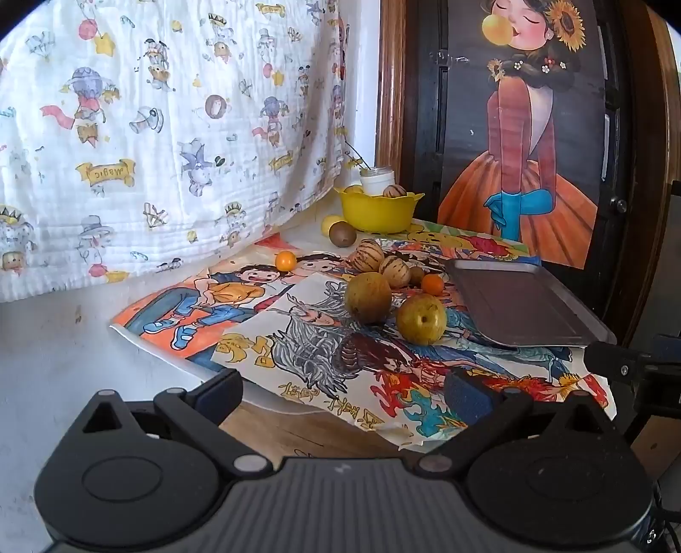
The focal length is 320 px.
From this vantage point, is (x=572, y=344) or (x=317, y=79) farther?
(x=317, y=79)

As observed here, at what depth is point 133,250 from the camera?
0.30 metres

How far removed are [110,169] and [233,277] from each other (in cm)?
24.8

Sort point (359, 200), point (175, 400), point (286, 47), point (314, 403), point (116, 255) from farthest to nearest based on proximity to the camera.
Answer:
point (359, 200)
point (286, 47)
point (116, 255)
point (314, 403)
point (175, 400)

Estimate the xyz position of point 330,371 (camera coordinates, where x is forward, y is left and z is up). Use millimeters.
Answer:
(254, 11, -63)

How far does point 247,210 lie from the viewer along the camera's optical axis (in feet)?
1.49

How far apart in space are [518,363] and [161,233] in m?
0.42

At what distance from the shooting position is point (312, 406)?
0.685ft

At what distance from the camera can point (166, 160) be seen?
0.30m

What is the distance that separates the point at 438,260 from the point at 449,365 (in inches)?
13.58

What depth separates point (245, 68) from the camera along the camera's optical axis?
35.6 centimetres

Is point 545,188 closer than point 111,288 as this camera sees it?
No

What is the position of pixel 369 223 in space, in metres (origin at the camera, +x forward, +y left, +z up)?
(0.717, -0.061, 0.166)

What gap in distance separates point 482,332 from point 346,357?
0.508 ft

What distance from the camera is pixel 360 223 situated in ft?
2.38

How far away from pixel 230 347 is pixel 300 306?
125mm

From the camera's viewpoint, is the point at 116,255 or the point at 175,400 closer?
the point at 175,400

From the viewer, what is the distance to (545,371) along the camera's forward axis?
0.27 meters

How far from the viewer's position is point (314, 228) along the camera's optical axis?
2.416 feet

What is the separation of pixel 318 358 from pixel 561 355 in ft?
0.88

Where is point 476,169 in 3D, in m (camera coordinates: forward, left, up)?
(0.949, -0.454, 0.427)

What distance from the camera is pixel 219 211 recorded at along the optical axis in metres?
0.40

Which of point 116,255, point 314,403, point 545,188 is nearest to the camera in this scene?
point 314,403
